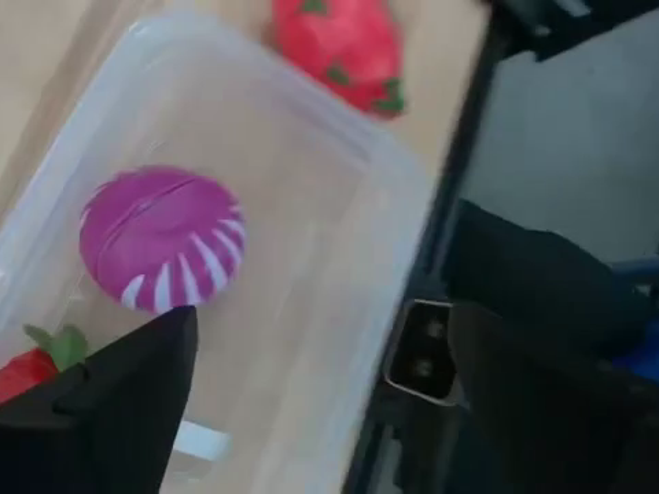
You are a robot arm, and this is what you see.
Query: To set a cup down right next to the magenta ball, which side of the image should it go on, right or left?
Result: left
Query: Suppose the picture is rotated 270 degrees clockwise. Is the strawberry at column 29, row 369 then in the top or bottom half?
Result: bottom
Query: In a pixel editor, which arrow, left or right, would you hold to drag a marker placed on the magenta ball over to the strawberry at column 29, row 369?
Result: left
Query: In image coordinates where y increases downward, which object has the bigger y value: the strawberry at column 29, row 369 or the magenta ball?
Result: the strawberry
